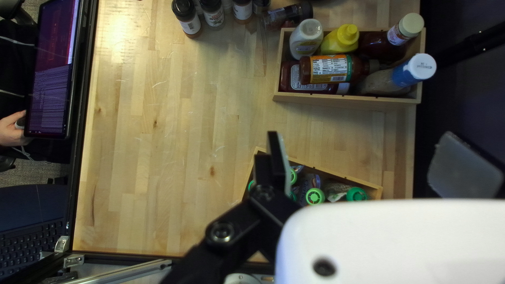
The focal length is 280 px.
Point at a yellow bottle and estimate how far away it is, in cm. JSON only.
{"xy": [339, 42], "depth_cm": 51.2}
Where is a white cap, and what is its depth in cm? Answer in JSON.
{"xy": [421, 65], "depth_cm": 42.7}
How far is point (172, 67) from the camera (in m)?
0.650
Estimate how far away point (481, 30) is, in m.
0.663
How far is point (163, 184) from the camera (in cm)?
63.5
